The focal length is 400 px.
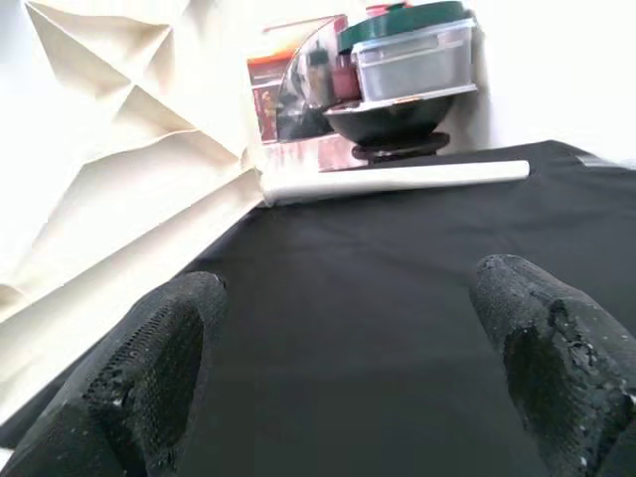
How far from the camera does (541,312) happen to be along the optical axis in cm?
7.2

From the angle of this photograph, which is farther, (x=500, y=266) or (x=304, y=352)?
(x=304, y=352)

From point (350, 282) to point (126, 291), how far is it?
0.609 feet

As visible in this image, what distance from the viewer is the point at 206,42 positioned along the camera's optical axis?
46.6 centimetres

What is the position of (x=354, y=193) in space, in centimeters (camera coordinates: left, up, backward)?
(-5.3, 5.9, -58.8)

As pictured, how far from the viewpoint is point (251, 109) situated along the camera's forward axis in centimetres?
56.7

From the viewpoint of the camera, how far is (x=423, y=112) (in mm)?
961

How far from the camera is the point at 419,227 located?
45.0 cm

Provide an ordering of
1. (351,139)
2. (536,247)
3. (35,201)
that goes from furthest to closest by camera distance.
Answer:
(351,139)
(536,247)
(35,201)

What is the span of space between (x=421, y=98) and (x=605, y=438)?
0.955m

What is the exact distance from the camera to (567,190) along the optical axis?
482 millimetres

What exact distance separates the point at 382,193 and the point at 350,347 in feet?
1.151

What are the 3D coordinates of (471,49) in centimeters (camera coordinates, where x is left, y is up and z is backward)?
(-35.5, 42.5, -92.4)

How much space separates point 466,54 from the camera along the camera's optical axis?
894 millimetres

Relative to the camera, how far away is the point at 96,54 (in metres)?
0.295

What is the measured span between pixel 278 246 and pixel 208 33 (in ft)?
0.868

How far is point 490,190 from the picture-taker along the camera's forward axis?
52.8cm

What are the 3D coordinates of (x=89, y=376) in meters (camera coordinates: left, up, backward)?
(0.034, -0.021, -0.060)

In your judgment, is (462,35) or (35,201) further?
(462,35)

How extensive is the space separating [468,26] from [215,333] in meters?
0.988

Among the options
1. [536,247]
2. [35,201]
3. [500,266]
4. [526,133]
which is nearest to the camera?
[500,266]

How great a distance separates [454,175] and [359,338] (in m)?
0.345

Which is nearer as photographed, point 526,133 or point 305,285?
point 305,285
